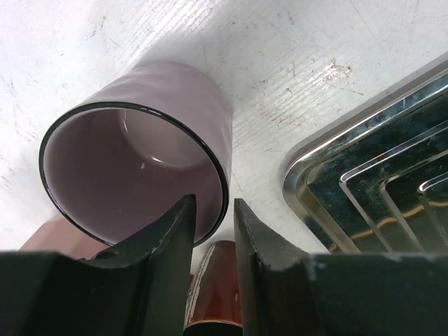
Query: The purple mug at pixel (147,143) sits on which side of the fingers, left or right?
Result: left
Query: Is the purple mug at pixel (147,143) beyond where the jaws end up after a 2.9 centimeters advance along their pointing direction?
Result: Yes
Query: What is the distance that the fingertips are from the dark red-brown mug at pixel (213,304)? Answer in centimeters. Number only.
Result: 9.8
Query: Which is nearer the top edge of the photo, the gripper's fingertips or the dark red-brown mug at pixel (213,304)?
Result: The gripper's fingertips
